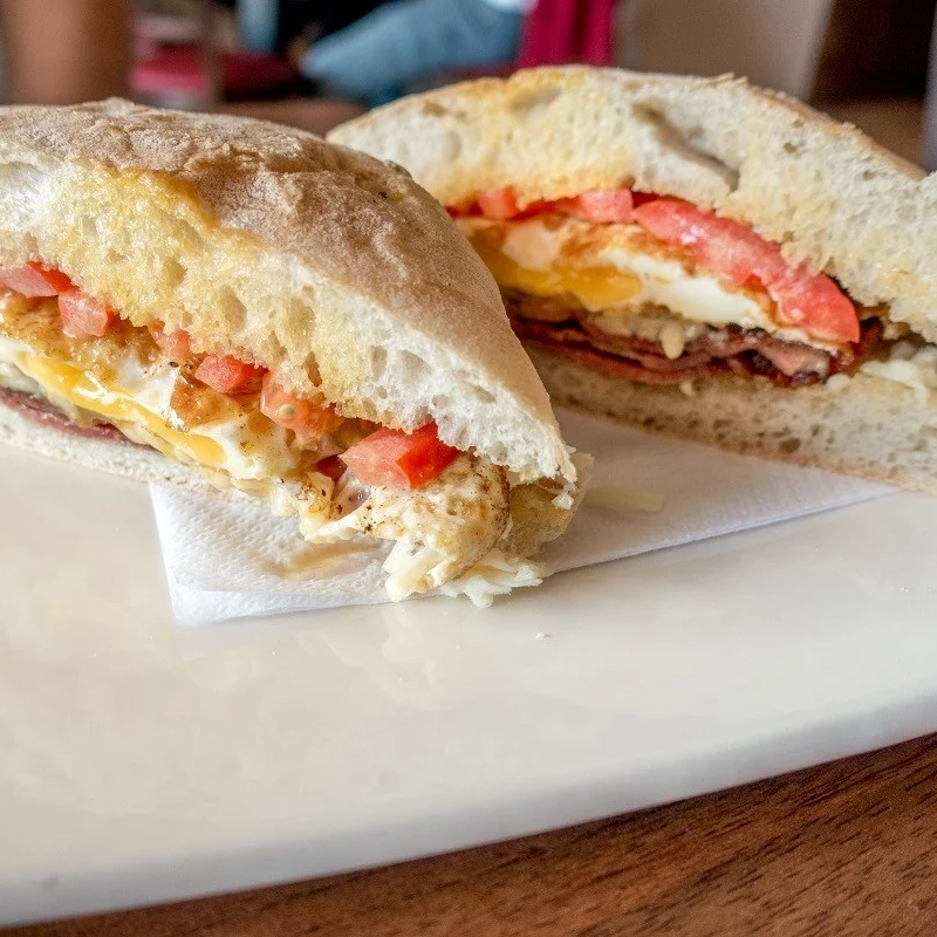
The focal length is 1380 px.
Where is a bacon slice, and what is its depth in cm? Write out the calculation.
Position in the image: (696, 353)
Edges: (515, 330), (859, 364)
Apparent span = sqrt((859 - 515)^2 + (364 - 330)^2) = 346 px
Real span: about 6.6 cm
Depth = focal length * real span / apparent span = 1380 * 6.6 / 346 = 26.3 cm
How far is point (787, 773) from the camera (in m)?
0.18
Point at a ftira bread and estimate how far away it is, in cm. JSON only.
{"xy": [169, 319], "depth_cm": 22.1}
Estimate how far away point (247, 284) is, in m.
0.21
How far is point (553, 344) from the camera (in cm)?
28.1
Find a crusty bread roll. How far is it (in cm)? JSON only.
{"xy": [187, 248], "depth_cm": 21.1}
